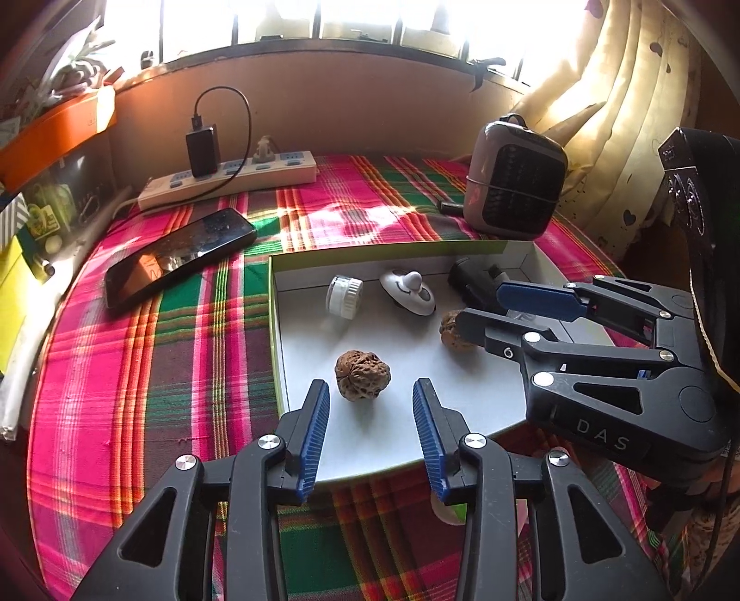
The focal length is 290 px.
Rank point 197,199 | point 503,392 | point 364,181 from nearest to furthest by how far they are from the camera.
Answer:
point 503,392 → point 197,199 → point 364,181

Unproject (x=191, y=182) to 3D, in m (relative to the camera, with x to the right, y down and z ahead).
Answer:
(-0.233, -0.172, 0.290)

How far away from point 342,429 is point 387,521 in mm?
57

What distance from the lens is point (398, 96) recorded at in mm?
397

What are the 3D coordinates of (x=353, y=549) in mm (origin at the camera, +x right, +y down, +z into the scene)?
(-8, 116, 104)

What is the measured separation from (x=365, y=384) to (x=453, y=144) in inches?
21.19

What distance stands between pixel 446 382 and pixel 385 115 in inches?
18.53

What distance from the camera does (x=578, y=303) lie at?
0.124 metres

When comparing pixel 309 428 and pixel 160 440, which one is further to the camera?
pixel 160 440

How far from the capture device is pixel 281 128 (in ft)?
1.308

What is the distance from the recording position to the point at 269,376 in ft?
0.537

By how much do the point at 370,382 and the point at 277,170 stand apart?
11.97 inches

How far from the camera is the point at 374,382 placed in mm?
139

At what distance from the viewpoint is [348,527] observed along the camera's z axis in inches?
4.42

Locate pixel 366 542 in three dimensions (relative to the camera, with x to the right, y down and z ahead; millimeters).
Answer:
(-1, 113, 108)

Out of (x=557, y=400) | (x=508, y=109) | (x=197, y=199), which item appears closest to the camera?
(x=557, y=400)

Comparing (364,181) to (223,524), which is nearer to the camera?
(223,524)

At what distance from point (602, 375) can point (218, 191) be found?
0.404 m

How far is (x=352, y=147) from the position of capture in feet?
1.493

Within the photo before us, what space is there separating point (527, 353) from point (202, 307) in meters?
0.211

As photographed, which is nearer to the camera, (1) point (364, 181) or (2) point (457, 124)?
(1) point (364, 181)

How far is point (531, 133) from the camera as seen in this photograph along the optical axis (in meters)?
0.218

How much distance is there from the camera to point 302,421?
0.291ft
